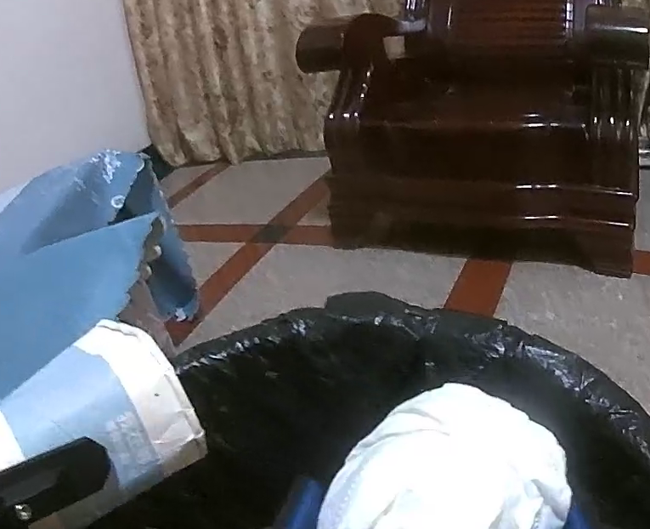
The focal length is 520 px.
1. what's the gap in depth from the surface at 618,101 to the surface at 212,211
Give it in cm. Reply in plain English.
101.6 cm more distance.
2. Need depth of the black-lined trash bin at 522,343 from the camera. Give it in cm. Reply in plain English.
Roughly 23.6 cm from the viewpoint.
3. Checking: how far is the crumpled white paper wad at 445,528 from my camera right now (cm)? Reply in plain English.
Approximately 8.6 cm.
4. What's the depth to the surface at 70,222 (cm)? Reply in plain English.
Maybe 89.0 cm.
5. At what distance from the camera does the surface at 301,2 appear (cm)? Reply in plain English.
The depth is 204.1 cm.
6. Can you estimate how far the crumpled white paper wad at 445,528 is from the black-lined trash bin at 522,343 (cm)? Reply in plain English.
Somewhere around 16.7 cm.
7. i need the depth for the surface at 282,192
Give it in cm. Reply in plain English.
It's 199.0 cm away.
